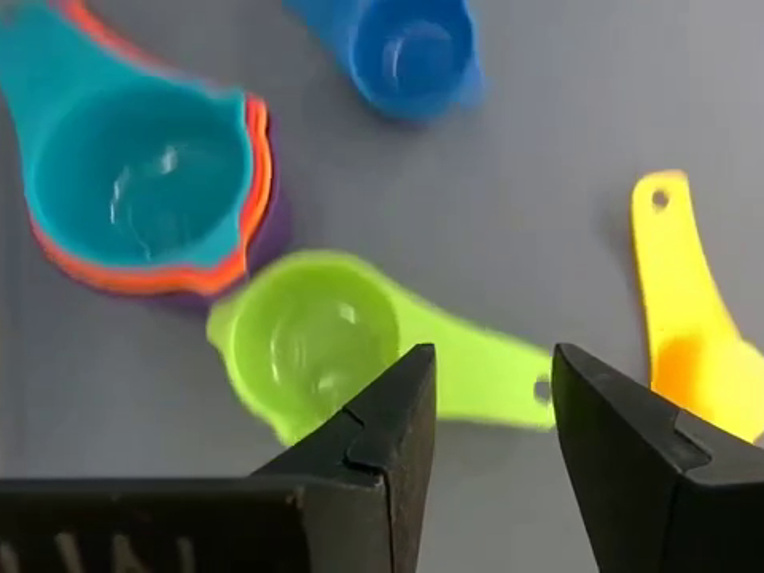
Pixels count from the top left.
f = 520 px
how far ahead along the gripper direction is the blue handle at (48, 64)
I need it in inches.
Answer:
3.8 inches.
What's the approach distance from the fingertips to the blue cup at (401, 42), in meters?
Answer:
0.188 meters.
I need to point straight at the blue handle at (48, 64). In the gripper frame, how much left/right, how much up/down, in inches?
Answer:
Left: 6.0 inches / up: 2.5 inches.
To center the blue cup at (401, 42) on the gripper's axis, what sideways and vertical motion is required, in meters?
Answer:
Left: 0.038 meters / up: 0.078 meters.
